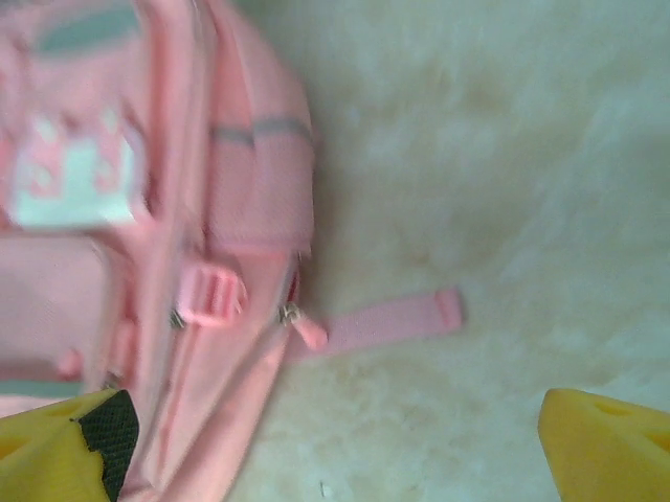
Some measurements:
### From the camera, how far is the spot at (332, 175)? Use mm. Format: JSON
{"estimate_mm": 325}

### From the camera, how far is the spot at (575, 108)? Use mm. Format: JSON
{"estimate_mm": 274}

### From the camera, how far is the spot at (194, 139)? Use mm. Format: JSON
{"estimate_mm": 270}

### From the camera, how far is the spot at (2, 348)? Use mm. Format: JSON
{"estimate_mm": 256}

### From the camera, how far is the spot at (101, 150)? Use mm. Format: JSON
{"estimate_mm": 271}

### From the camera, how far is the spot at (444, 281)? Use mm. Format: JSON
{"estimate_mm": 264}

